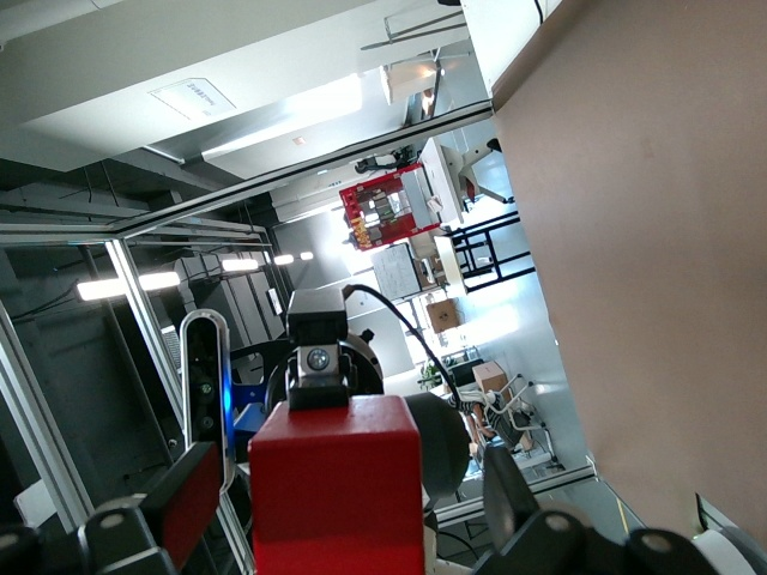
| depth at the red block at column 333, row 472 | 14.9 cm. |
| left/right shift for the red block at column 333, row 472 | 0.6 cm to the left. |
